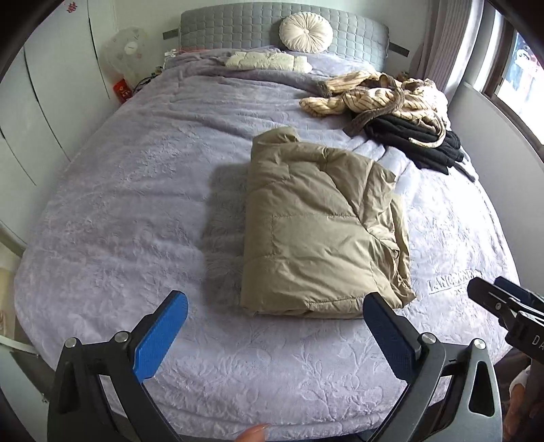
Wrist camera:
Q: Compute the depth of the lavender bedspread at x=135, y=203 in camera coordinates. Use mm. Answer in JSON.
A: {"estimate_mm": 447}
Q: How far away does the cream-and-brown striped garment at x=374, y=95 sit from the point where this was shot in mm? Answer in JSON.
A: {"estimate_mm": 536}
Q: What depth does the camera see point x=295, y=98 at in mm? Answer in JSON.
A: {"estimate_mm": 779}
